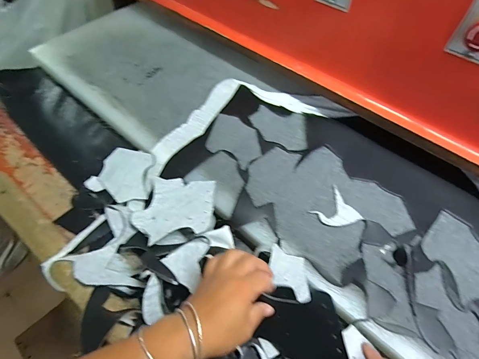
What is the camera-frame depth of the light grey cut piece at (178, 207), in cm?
48.6
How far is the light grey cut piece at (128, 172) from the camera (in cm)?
55.2
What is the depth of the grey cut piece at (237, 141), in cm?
57.2
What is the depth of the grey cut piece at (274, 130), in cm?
58.6
